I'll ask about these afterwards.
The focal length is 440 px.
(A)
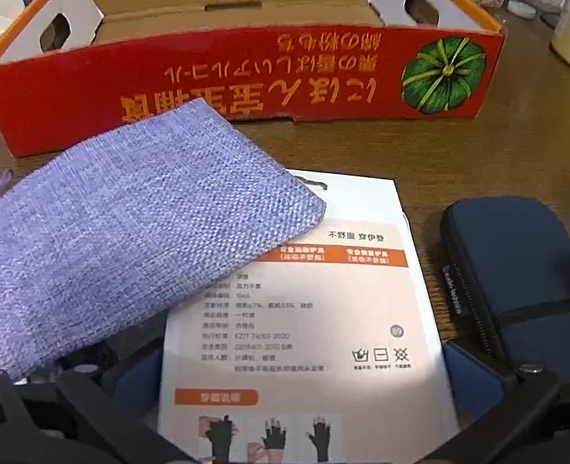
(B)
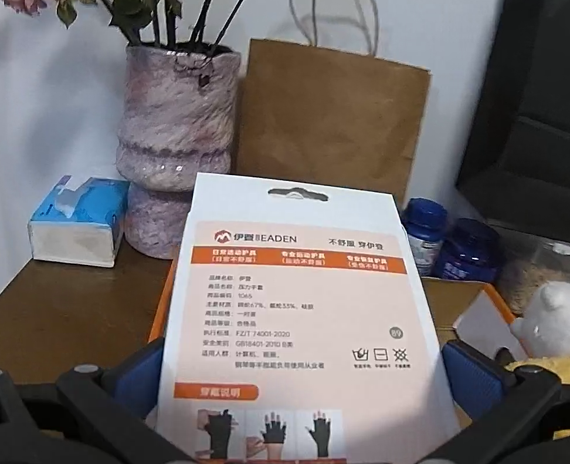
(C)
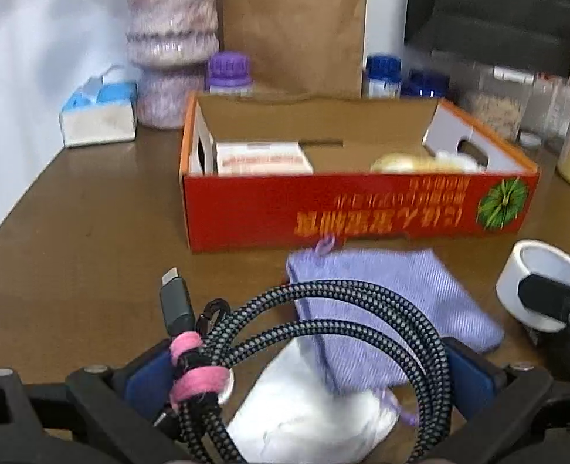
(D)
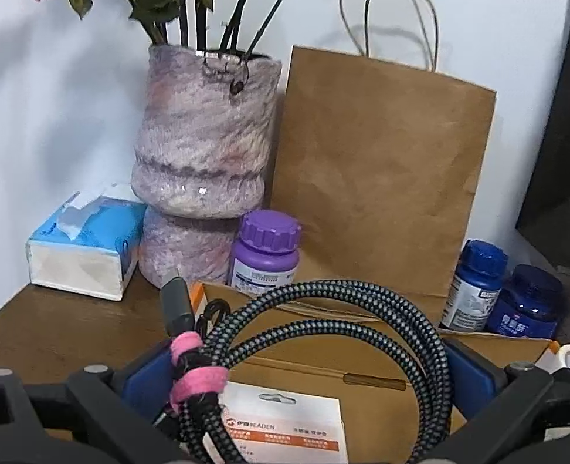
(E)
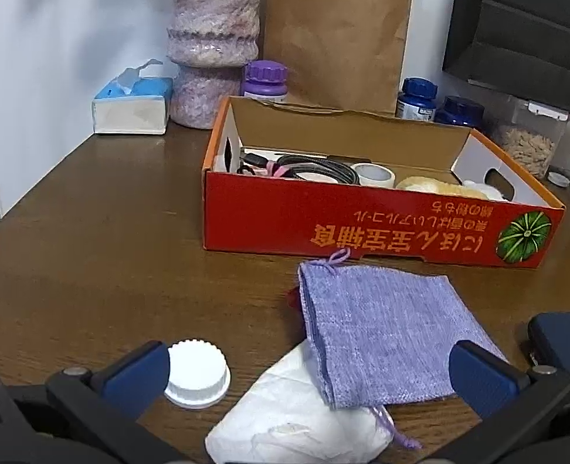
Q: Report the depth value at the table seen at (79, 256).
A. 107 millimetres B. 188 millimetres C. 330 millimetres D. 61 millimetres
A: C
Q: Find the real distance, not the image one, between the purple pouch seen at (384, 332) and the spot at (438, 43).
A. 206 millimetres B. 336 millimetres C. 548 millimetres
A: C
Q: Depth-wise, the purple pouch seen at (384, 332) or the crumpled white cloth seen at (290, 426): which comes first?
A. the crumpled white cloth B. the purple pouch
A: A
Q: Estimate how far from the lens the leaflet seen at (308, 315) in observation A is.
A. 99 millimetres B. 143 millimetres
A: B
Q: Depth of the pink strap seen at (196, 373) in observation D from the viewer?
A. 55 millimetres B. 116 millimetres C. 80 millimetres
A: B
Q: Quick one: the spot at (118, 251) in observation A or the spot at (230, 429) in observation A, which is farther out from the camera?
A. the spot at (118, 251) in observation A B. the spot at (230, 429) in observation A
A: A
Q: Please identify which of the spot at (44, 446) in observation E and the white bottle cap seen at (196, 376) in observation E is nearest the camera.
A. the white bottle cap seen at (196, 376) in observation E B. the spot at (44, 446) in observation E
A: B
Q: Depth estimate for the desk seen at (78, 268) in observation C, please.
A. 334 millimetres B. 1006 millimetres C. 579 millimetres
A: A
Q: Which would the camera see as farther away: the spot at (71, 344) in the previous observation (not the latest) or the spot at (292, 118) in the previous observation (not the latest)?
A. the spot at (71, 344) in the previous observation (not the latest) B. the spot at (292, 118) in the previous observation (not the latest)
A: B
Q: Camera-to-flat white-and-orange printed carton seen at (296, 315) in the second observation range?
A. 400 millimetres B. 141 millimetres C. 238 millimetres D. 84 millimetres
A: B
